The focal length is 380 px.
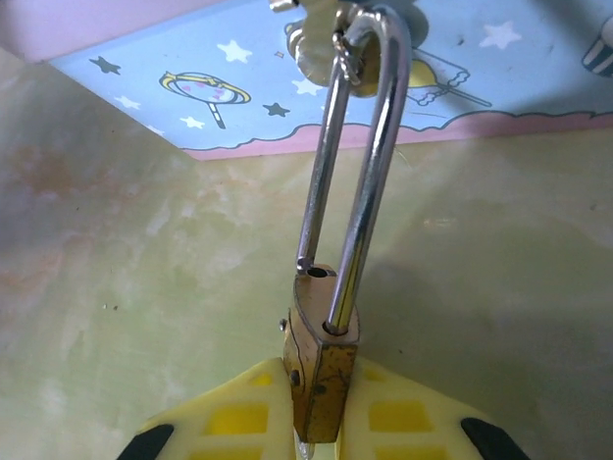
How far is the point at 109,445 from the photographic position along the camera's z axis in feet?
0.414

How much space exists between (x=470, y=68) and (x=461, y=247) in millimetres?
42

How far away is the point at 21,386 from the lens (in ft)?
0.512

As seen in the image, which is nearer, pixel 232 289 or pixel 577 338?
pixel 577 338

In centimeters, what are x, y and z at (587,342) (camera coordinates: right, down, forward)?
(5.8, 2.3, 7.7)

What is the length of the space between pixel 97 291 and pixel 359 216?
131mm

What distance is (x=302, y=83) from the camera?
0.290 ft

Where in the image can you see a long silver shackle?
[372, 143]

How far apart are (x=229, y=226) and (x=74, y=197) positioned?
97 millimetres

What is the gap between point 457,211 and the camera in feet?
0.319

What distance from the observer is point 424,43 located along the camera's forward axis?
0.071m

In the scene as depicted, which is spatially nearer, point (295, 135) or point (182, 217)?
point (295, 135)

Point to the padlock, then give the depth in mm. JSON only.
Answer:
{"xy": [321, 373], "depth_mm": 70}

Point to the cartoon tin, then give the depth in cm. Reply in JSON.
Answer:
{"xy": [465, 74], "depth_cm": 7.7}

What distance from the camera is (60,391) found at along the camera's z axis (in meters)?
0.144

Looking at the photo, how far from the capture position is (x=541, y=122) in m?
0.089

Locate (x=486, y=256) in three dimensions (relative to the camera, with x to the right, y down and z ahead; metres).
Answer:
(0.043, 0.006, 0.091)

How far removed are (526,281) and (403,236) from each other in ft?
0.100

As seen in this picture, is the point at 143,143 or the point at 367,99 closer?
the point at 367,99

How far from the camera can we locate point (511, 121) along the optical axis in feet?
0.297
